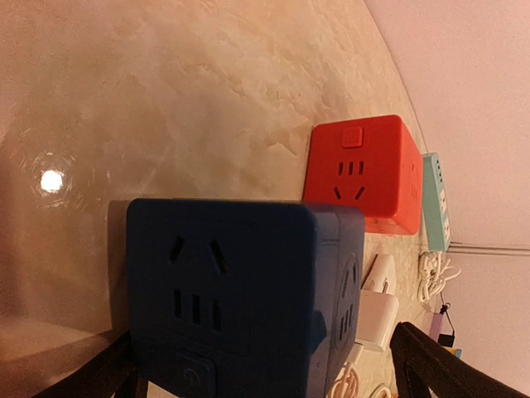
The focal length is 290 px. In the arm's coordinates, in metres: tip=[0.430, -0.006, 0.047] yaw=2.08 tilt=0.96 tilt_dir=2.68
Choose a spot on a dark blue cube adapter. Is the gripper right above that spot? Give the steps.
Dark blue cube adapter: pixel (245, 288)
Where the gripper would land: (269, 344)
Offset right in the image ≈ -0.029 m
Offset up in the image ≈ 0.031 m
Image right, in the arm's axes = (cos(yaw), sin(yaw)) = (cos(2.08), sin(2.08)) = (-0.487, 0.873)
Image up, in the arm's axes = (-sin(yaw), cos(yaw)) = (-0.873, -0.487)
Move = offset right × image right + offset up × image up = -0.029 × (-0.487, 0.873) + 0.031 × (-0.873, -0.487) = (-0.013, -0.040) m
Target = tip + move = (0.430, -0.006) + (-0.013, -0.040) = (0.417, -0.046) m
Distance to move = √((-0.013)² + (-0.040)²) = 0.042 m
Lined up (within 0.02 m)? 0.042 ≥ 0.02, so no
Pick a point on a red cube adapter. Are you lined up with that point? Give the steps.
Red cube adapter: pixel (365, 165)
Where the gripper would land: (269, 344)
Offset right in the image ≈ 0.079 m
Offset up in the image ≈ 0.069 m
Image right, in the arm's axes = (cos(yaw), sin(yaw)) = (cos(2.08), sin(2.08)) = (-0.487, 0.873)
Image up, in the arm's axes = (-sin(yaw), cos(yaw)) = (-0.873, -0.487)
Move = offset right × image right + offset up × image up = 0.079 × (-0.487, 0.873) + 0.069 × (-0.873, -0.487) = (-0.099, 0.035) m
Target = tip + move = (0.430, -0.006) + (-0.099, 0.035) = (0.331, 0.029) m
Distance to move = √((-0.099)² + 0.035²) = 0.105 m
Lined up (within 0.02 m)? 0.105 ≥ 0.02, so no
